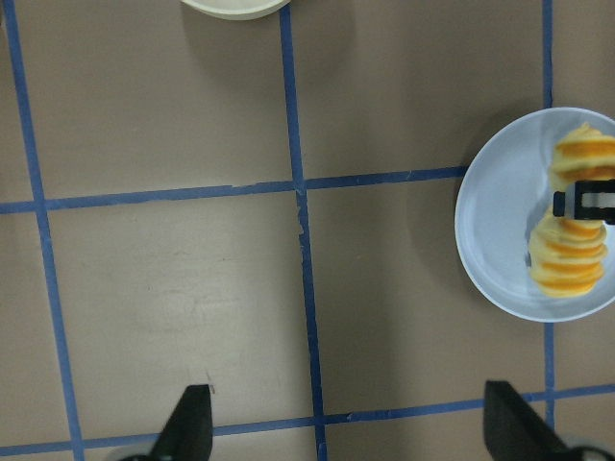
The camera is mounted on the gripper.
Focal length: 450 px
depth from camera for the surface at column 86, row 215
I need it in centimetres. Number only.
41.4
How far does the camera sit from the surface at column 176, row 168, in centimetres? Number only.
41.4
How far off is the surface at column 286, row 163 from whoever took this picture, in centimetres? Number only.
41.9
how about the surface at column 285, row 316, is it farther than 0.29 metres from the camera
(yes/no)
yes
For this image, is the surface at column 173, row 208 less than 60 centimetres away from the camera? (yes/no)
yes
